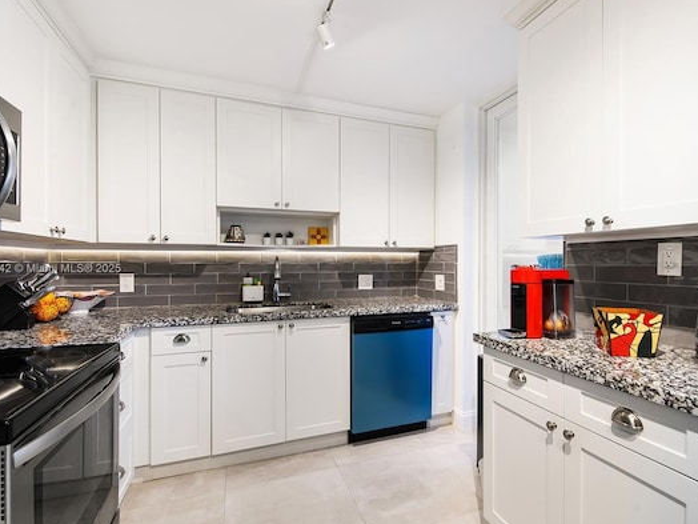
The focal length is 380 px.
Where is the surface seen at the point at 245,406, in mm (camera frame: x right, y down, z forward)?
(-639, 905, 2426)

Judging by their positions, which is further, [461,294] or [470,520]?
[461,294]

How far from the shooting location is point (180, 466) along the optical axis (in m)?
2.35

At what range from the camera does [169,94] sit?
2.57 metres

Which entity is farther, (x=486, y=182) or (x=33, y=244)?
(x=486, y=182)

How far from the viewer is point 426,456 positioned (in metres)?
2.44

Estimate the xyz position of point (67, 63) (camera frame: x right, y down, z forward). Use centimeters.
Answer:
(-147, -104, 214)

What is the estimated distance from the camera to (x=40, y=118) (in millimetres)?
1891

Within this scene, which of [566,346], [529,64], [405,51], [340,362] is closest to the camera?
[566,346]

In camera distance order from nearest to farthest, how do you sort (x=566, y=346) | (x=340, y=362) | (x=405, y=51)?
(x=566, y=346), (x=405, y=51), (x=340, y=362)

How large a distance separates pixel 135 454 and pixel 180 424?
0.87ft

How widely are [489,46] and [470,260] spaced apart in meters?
1.43

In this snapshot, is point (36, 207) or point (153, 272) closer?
point (36, 207)

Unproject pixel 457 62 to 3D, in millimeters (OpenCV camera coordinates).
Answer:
(667, -1214, 2291)

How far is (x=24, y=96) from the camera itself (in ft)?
5.81

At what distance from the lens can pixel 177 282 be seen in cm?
285

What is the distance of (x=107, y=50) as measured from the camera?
2.31 metres

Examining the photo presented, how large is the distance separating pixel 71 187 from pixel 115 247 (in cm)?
61

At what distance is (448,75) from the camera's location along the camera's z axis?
2454mm

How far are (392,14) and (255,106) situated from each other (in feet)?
4.05

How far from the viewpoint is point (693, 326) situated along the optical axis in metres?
1.32

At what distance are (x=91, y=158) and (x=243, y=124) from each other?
3.04ft

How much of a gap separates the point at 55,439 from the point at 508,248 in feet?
8.50
